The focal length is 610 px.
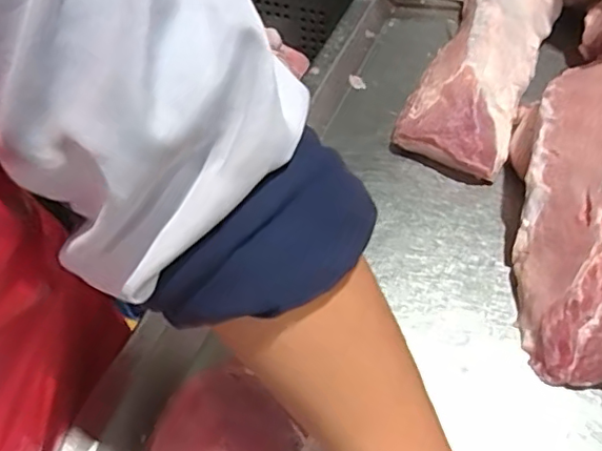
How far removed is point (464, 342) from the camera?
532 millimetres

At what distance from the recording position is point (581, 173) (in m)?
0.53

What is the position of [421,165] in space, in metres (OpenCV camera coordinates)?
(0.135, -0.067, 0.660)

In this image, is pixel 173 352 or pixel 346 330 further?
pixel 173 352

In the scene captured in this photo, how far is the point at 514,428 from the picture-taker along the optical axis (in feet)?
1.59

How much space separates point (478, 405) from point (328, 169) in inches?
11.90

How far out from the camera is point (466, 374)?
1.683ft

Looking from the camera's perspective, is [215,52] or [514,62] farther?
[514,62]

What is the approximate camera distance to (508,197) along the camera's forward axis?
654 mm

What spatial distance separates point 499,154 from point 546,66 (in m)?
0.24

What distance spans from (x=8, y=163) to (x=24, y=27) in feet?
0.19

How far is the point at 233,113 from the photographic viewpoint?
0.848 feet

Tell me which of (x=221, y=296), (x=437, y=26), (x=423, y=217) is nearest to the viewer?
(x=221, y=296)

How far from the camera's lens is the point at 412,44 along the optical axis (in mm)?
806

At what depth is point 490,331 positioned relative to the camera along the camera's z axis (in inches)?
21.14

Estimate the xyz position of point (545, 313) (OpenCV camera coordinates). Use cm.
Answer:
(21.5, 7.8, 51.2)

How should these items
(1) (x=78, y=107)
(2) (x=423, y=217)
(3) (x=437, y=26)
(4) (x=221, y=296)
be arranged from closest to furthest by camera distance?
(1) (x=78, y=107), (4) (x=221, y=296), (2) (x=423, y=217), (3) (x=437, y=26)

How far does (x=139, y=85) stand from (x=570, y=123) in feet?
1.54

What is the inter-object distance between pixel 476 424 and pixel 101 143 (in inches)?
15.17

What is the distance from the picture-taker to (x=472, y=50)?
2.161ft

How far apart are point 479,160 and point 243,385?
337 millimetres

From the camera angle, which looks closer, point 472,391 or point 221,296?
point 221,296

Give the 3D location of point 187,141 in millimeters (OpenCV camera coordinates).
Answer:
(-43, -33, 246)
